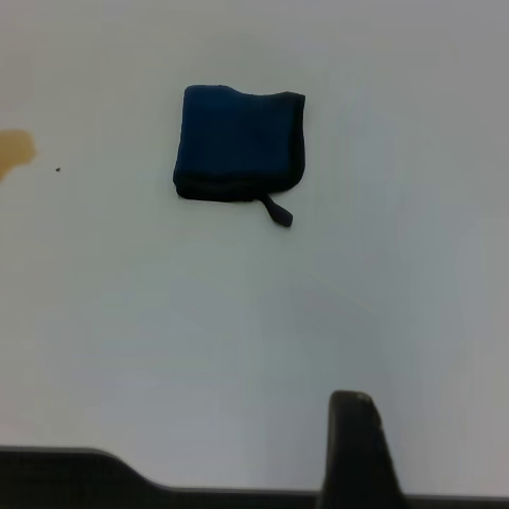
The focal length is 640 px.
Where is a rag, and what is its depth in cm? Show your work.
Location: (239, 143)
Endpoints: (179, 145), (305, 162)
Apparent size = √((305 − 179)² + (162 − 145)²) = 127 px
Actual size ≈ 11.2 cm
Depth = focal length × actual size ÷ apparent size = 640 × 11.2 ÷ 127 = 56.4 cm
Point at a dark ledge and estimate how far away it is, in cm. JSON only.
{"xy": [4, 476], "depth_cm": 44.7}
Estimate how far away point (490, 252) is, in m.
0.524
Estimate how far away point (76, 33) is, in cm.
65.4
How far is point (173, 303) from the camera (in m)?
0.508
